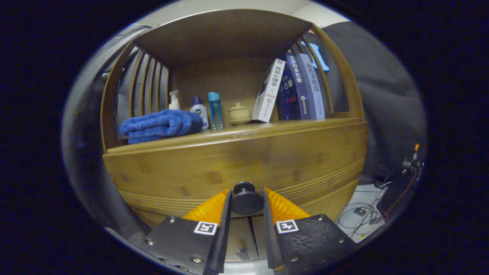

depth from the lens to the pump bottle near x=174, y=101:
39 centimetres
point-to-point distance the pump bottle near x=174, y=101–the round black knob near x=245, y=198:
45 centimetres
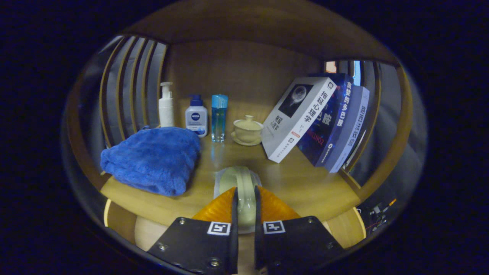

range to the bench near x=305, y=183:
22 centimetres
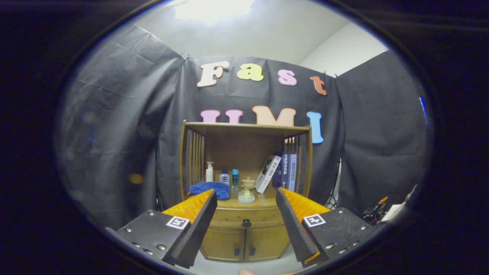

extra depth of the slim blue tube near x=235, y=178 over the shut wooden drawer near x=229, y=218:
30 centimetres
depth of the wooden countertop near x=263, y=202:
52 centimetres
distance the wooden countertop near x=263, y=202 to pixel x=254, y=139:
48 centimetres
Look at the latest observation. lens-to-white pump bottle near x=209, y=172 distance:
72 centimetres
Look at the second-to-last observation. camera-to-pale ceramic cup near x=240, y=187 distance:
13 centimetres
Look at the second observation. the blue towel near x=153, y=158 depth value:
14 centimetres
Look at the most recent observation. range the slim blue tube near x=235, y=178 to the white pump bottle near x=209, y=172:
16 centimetres
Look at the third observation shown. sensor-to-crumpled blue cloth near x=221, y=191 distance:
51 centimetres
